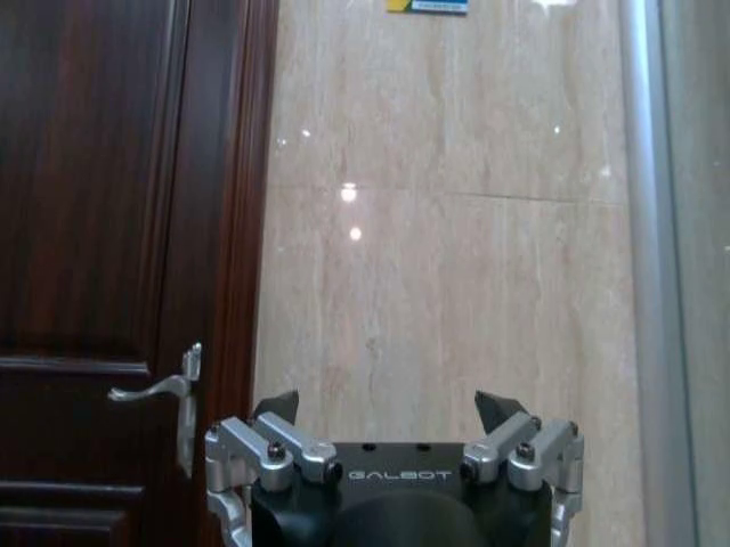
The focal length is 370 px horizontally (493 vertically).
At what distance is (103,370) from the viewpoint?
56.2cm

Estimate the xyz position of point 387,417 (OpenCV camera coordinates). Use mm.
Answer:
(27, 132, 466)

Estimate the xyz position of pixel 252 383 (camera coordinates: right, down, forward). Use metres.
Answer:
(-0.141, 0.098, 0.461)

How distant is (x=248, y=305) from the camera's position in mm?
463

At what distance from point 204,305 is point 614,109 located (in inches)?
25.32

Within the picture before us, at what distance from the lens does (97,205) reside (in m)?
0.60

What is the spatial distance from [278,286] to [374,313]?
0.423 ft

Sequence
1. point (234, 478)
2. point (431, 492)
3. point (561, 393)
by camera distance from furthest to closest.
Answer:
point (561, 393)
point (234, 478)
point (431, 492)

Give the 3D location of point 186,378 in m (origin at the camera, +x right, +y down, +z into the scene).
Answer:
(-0.261, 0.110, 0.536)

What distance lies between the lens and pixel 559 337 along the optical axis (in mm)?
478

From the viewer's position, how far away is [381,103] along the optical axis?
1.708 feet

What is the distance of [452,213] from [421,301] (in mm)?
100

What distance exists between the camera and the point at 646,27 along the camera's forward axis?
1.657 feet

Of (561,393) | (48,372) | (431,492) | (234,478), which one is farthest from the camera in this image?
(48,372)

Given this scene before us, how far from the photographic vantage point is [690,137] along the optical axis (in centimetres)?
46.2

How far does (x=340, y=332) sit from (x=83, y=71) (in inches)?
22.48

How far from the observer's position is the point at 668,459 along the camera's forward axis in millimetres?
435

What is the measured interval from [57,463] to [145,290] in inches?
8.88

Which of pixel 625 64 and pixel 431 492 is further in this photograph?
pixel 625 64

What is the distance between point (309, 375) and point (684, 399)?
0.45 m

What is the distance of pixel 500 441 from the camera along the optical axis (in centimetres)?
13.6

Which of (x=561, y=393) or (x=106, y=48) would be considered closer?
(x=561, y=393)
